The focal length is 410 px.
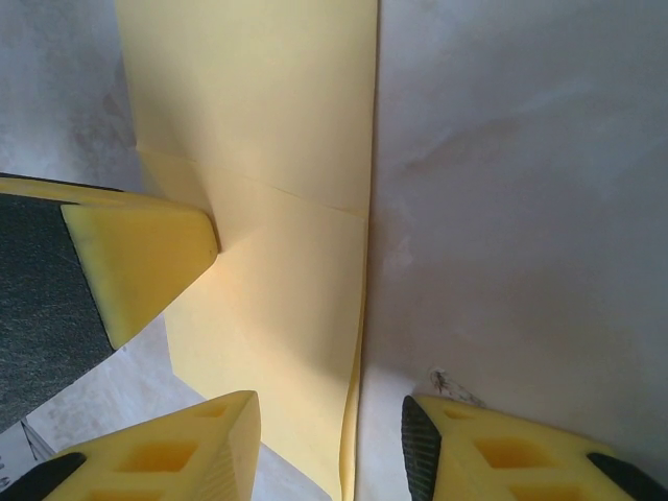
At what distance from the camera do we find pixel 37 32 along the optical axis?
0.545ft

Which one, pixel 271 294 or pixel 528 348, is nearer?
pixel 528 348

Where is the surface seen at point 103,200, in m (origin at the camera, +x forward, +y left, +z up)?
(0.106, 0.060, 0.014)

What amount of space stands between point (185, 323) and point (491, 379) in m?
0.114

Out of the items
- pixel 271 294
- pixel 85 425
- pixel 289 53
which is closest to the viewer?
pixel 289 53

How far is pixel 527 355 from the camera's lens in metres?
0.071

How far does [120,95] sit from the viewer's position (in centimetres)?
13.7

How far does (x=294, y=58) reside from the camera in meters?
0.085

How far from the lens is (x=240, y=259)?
11.8 centimetres

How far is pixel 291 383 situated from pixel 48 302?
0.211 feet

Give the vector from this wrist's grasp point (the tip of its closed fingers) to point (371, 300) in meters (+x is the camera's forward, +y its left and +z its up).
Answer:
(-0.003, -0.007, 0.025)

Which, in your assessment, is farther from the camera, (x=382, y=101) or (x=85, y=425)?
(x=85, y=425)

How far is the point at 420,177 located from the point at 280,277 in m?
0.049

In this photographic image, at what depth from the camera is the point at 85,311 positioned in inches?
3.63

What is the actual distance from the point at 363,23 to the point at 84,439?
39.4 centimetres

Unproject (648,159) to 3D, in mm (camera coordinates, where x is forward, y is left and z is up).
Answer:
(53, -41, 12)

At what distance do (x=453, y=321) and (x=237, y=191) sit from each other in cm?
6.5

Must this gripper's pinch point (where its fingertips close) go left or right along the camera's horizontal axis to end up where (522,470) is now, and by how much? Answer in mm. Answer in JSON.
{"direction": "right", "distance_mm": 27}

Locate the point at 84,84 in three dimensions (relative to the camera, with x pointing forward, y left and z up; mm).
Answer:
(152, 94, 64)

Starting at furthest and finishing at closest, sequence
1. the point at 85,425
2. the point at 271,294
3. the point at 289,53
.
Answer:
the point at 85,425 > the point at 271,294 > the point at 289,53

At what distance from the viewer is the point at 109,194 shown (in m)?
0.120

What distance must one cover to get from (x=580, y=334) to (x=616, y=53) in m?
0.040

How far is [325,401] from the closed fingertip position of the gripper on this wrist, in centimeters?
1.9

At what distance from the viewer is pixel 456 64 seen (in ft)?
0.212

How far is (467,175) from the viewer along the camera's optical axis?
6.9 cm

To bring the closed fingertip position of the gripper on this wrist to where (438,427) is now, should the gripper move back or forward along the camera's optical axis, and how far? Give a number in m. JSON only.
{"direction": "back", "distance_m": 0.021}

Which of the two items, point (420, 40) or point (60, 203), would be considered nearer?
point (420, 40)
